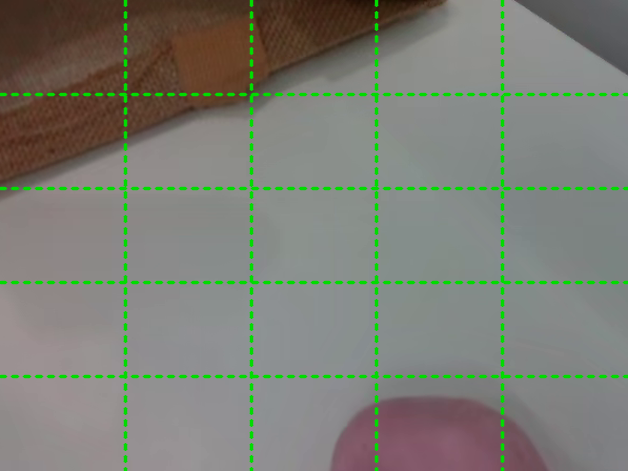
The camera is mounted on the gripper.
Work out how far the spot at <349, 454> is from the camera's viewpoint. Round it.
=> 7 in.
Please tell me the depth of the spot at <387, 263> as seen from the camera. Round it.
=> 9 in.
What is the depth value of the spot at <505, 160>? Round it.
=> 10 in.
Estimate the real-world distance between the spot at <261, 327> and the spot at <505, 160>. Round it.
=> 5 in.
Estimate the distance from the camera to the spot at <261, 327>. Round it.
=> 9 in.
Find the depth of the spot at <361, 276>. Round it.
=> 9 in.
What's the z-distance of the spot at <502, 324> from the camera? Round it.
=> 9 in.
